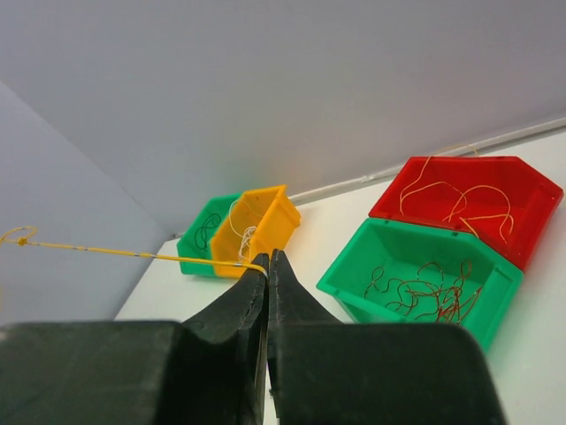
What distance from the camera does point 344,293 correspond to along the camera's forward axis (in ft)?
1.306

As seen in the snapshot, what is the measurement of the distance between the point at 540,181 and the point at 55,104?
0.938 m

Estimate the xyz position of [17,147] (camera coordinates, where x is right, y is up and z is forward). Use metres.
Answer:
(-0.596, 0.151, 0.770)

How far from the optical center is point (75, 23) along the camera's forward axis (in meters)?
0.634

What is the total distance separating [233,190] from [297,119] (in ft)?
0.883

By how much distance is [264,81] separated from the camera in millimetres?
612

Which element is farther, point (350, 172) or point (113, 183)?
point (113, 183)

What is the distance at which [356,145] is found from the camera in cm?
65.2

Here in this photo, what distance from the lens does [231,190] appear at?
839 millimetres

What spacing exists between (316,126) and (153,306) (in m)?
0.523

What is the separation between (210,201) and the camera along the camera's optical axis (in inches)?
31.74

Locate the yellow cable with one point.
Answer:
[132,252]

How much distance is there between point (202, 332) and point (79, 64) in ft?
2.667

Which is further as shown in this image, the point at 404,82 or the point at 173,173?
the point at 173,173

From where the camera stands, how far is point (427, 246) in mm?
413

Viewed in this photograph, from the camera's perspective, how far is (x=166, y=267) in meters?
0.874

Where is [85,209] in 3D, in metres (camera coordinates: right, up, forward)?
(-0.495, 0.014, 0.861)

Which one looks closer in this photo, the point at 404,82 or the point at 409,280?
the point at 409,280
